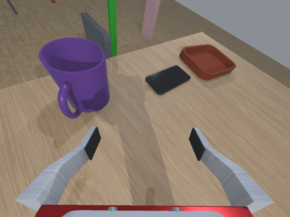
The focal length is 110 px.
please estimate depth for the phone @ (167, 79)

31.9 cm from the camera.

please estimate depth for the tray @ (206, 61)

43.4 cm from the camera.

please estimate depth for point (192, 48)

42.7 cm from the camera.

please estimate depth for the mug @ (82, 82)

15.6 cm from the camera.

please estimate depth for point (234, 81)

40.7 cm from the camera.

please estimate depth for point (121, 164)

19.0 cm from the camera.

